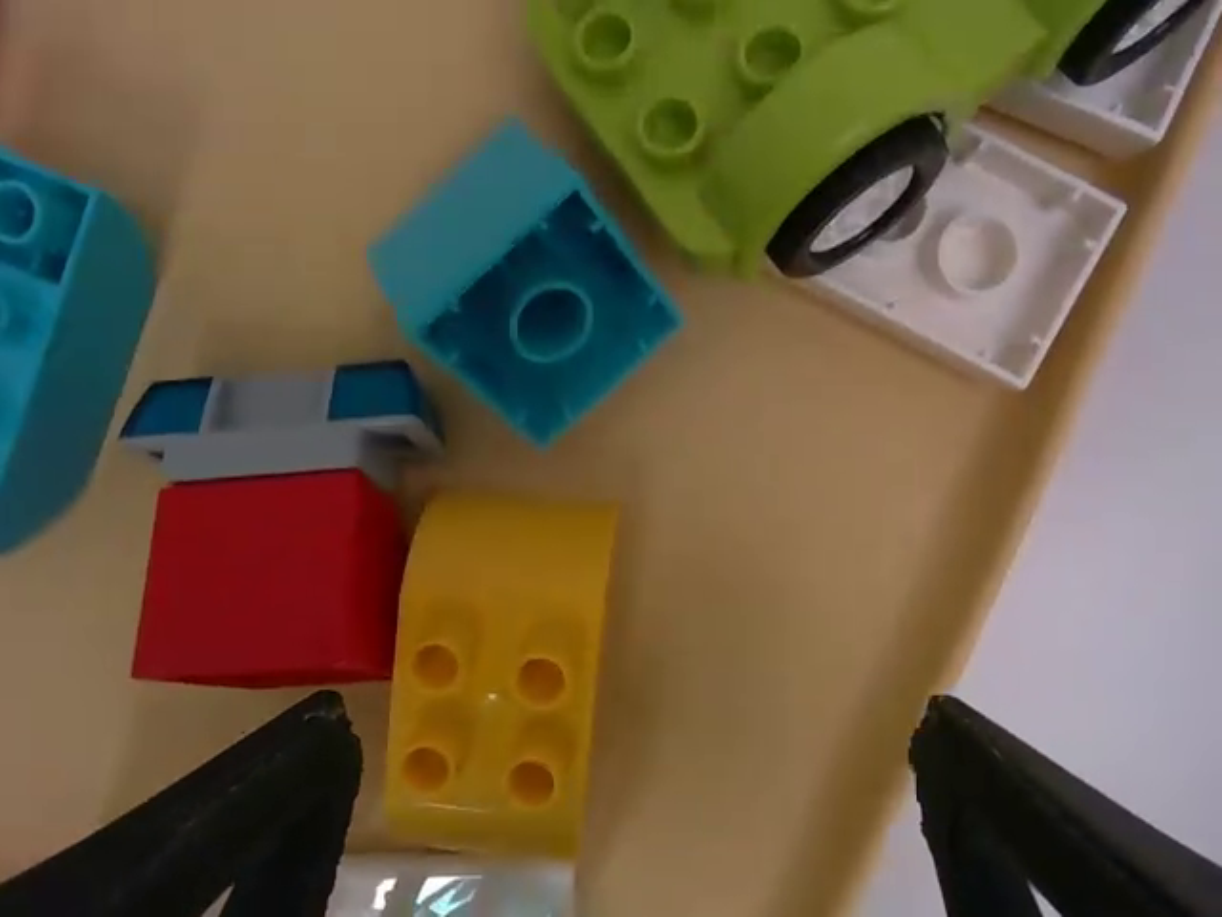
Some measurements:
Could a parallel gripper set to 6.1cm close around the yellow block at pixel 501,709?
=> Yep.
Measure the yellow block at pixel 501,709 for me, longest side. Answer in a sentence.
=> The real-world length of the yellow block at pixel 501,709 comes to approximately 5.7cm.
